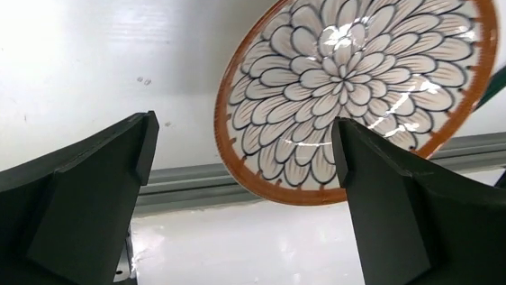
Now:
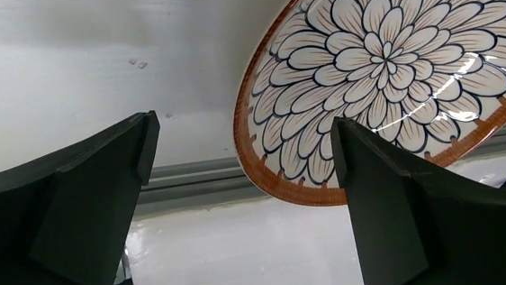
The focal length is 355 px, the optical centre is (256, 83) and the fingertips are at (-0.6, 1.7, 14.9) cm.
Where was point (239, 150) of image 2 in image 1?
[220, 148]
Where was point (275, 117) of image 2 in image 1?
[253, 126]
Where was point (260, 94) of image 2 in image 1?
[238, 105]
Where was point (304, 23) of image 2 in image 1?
[269, 49]
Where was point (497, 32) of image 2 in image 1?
[435, 57]
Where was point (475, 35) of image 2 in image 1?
[418, 59]
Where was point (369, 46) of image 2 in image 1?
[327, 68]
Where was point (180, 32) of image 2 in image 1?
[176, 57]
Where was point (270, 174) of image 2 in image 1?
[249, 173]
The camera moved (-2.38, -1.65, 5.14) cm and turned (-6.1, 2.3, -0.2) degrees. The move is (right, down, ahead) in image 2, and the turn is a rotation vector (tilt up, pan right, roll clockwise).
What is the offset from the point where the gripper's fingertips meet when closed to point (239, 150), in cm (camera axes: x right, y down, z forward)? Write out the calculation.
Same point in image 1: (220, 148)
Lens distortion: small
Without the rotation = (220, 148) rotated by (6.1, -2.3, 0.2) degrees = (206, 110)
Shift in y = 110 − 150 = -40 px
Pixels from centre = 110 − 83 = 27 px
Depth = (focal length × move down − pixels from centre × move ahead) / shift = (355 × (-1.65) − 27 × 5.14) / (-40) = (-585.75 − 138.78) / (-40) = -724.53 / (-40) = 18.1 cm
Right of the camera = (x − centre x) × depth / focal length = (239 − 256) × 18.1 / 355 = -0.9 cm
Down from the camera = (y − centre y) × depth / focal length = (150 − 83) × 18.1 / 355 = 3.4 cm
Offset = (right, down, depth) − fingertips = (-0.9, 3.4, 18.1) − (-0.6, 1.7, 14.9) = (-0.3, 1.7, 3.2) cm
Would the fingertips close on that exact spot? no
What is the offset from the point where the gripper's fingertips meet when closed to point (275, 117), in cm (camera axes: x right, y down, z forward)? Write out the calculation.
Same point in image 1: (253, 126)
Lens distortion: small
Without the rotation = (253, 126) rotated by (6.1, -2.3, 0.2) degrees = (239, 88)
Shift in x = 239 − 275 = -36 px
Pixels from centre = 239 − 256 = -17 px
Depth = (focal length × move right − pixels from centre × move ahead) / shift = (355 × (-2.38) − (-17) × 5.14) / (-36) = (-844.9 − (-87.38)) / (-36) = -757.52 / (-36) = 21.0 cm
Right of the camera = (x − centre x) × depth / focal length = (275 − 256) × 21.0 / 355 = 1.1 cm
Down from the camera = (y − centre y) × depth / focal length = (117 − 83) × 21.0 / 355 = 2.0 cm
Offset = (right, down, depth) − fingertips = (1.1, 2.0, 21.0) − (-0.6, 1.7, 14.9) = (1.7, 0.3, 6.1) cm
Would the fingertips close on that exact spot? no
